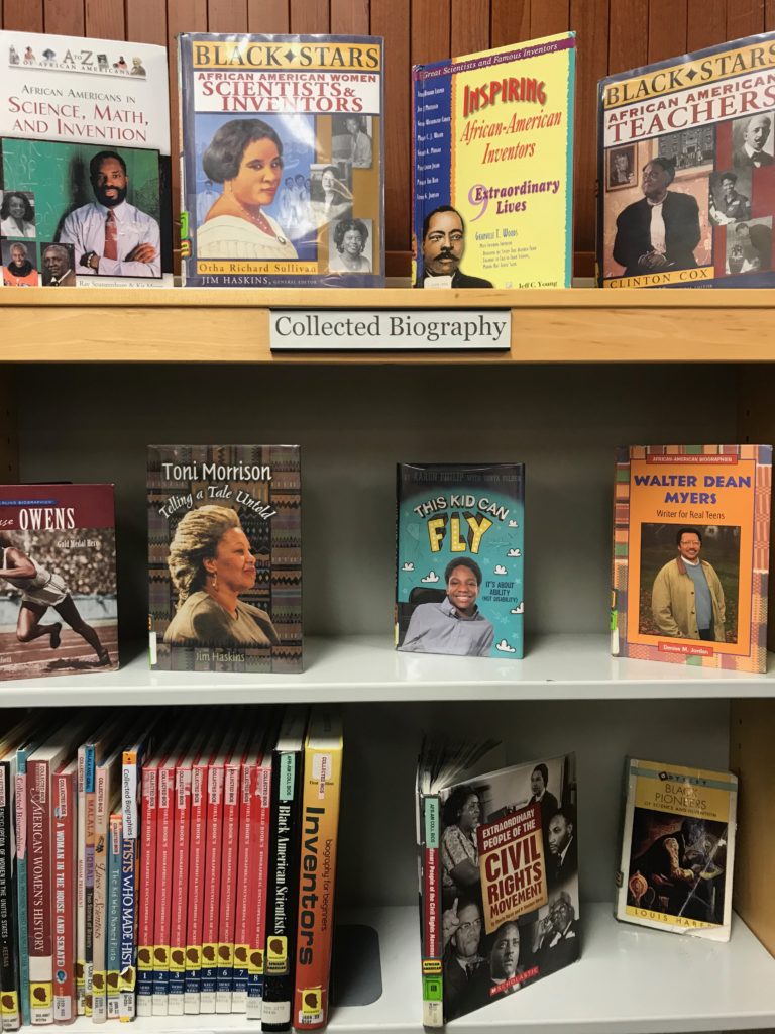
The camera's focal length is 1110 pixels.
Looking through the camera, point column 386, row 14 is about 1.14 m away.
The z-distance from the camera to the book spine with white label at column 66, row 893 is 1.00 m.
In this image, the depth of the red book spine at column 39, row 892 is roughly 1.00 m.
